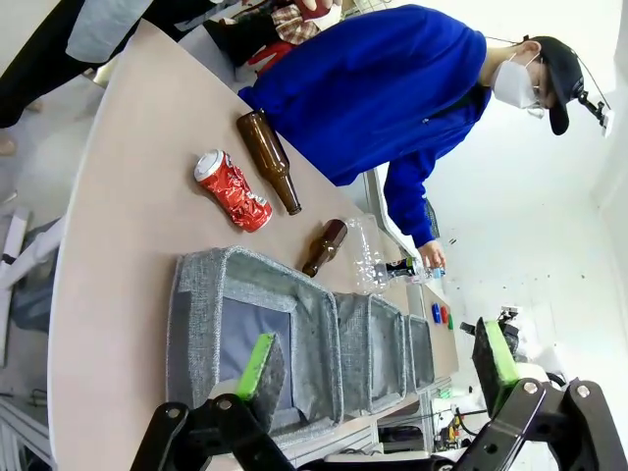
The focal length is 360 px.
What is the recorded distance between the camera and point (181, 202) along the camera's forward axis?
0.425m

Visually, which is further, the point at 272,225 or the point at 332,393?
the point at 272,225

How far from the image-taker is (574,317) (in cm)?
271.1

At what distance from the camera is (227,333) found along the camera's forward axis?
0.439 metres

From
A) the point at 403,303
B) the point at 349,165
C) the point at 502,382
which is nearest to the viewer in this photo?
the point at 502,382

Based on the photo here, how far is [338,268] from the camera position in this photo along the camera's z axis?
2.611 feet

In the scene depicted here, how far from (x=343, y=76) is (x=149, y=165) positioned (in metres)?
0.465

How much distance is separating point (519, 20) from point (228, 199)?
2984mm

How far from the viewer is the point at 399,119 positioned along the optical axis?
75.3 centimetres

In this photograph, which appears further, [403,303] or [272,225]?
[403,303]

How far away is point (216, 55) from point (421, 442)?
2777mm

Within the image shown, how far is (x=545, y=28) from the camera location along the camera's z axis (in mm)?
2093

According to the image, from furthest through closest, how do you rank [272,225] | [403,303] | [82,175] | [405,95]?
[403,303], [405,95], [272,225], [82,175]

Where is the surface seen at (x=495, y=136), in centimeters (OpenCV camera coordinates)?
(155.3, -89.1, 269.8)

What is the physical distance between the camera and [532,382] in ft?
0.284

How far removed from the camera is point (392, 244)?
1283mm

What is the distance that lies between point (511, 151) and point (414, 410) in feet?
7.618

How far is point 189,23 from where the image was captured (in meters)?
0.556

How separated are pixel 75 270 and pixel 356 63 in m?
0.617

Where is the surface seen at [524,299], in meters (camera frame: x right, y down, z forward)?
(2.074, 0.582, 3.057)

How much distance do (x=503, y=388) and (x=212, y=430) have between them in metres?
0.088

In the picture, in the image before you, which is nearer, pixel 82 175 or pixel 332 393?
pixel 82 175

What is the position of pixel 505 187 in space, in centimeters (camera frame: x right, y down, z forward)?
(190.6, -52.5, 316.5)
